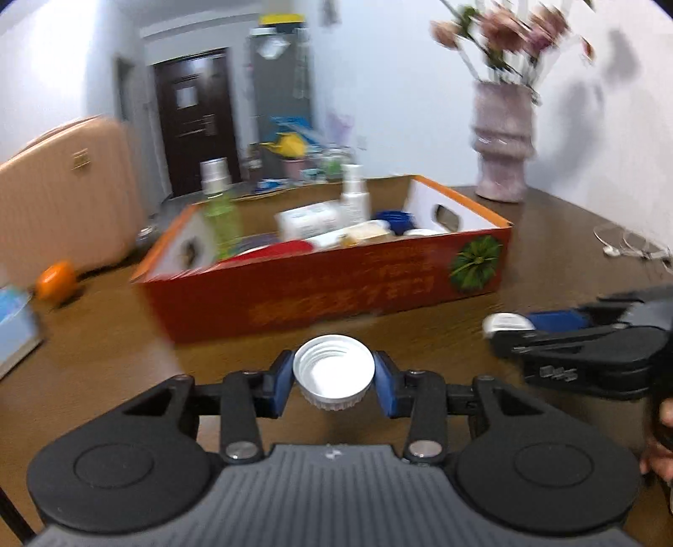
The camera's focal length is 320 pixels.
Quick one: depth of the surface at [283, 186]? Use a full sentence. Seen from the camera, the surface at [283, 186] lies at a depth of 2698mm.
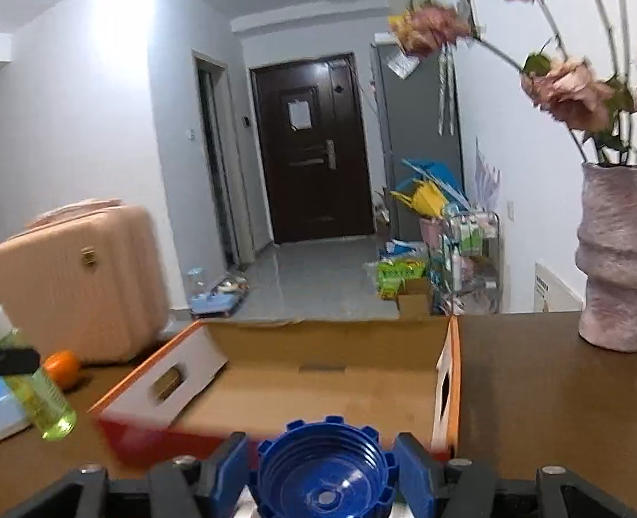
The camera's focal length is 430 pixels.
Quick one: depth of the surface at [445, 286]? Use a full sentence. Seen from the camera, the surface at [445, 286] lies at a depth of 2284mm.
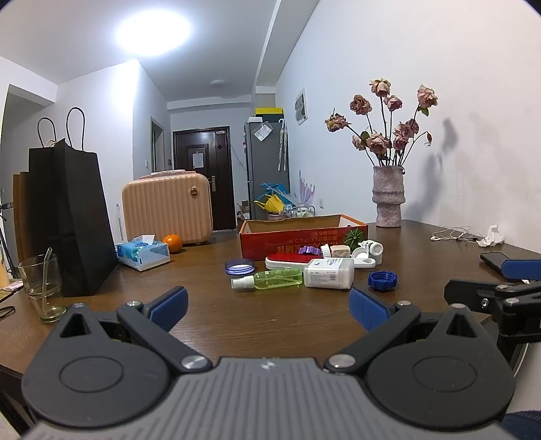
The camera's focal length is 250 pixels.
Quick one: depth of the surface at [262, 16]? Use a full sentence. Seen from the camera, the surface at [262, 16] lies at a depth of 2034mm.
